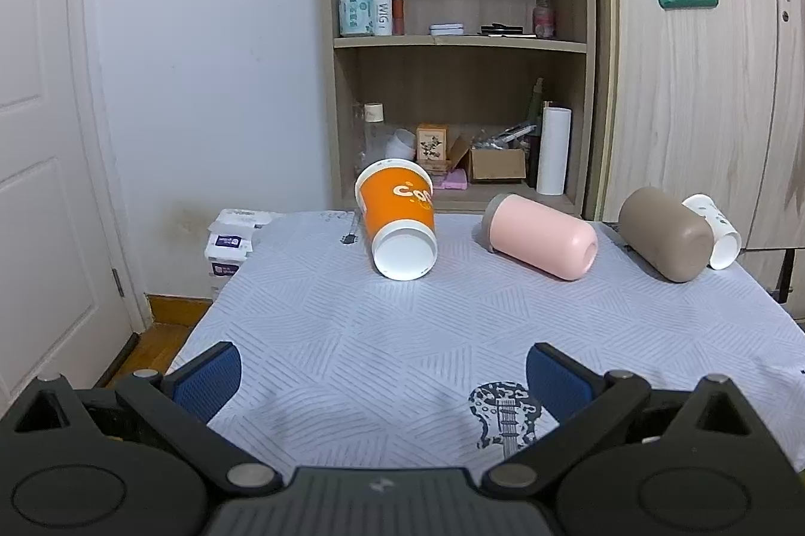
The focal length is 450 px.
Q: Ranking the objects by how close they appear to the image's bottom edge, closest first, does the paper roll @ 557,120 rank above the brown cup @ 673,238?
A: no
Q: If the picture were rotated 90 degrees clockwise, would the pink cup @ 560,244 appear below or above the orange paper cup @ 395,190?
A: below
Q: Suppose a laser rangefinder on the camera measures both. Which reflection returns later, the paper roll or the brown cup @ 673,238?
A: the paper roll
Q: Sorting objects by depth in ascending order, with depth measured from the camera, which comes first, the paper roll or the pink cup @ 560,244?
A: the pink cup
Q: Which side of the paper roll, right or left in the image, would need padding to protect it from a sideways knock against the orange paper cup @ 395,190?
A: left
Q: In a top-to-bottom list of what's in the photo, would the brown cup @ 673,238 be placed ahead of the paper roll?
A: no
